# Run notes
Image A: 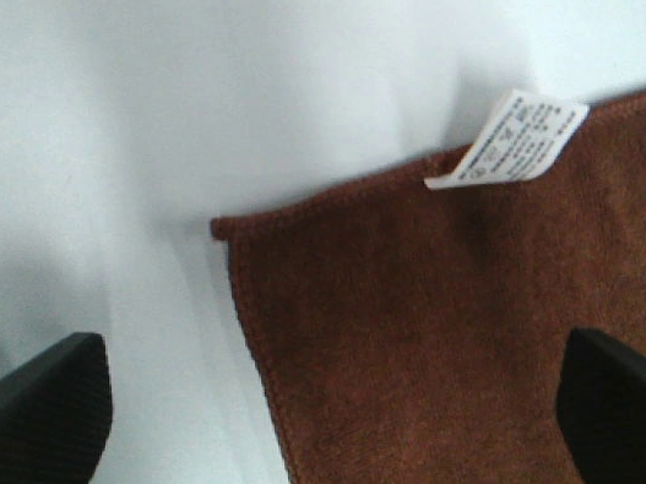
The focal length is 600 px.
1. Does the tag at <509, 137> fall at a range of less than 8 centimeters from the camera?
no
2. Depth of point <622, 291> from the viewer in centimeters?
Its depth is about 17.0 centimeters.
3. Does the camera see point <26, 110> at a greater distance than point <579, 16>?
no
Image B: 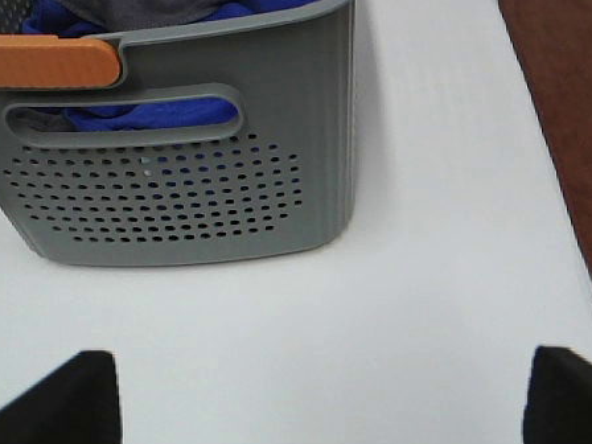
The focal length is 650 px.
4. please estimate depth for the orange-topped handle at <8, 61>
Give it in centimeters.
The orange-topped handle at <8, 61> sits about 30.2 centimeters away.
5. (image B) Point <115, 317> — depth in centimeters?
About 42.6 centimeters from the camera.
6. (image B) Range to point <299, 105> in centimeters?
It's roughly 33.7 centimeters from the lens.
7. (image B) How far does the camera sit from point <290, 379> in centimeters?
That's 38.4 centimeters.
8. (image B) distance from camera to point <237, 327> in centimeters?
Maybe 41.2 centimeters.
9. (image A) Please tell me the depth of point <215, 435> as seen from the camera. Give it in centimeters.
Depth: 14.5 centimeters.
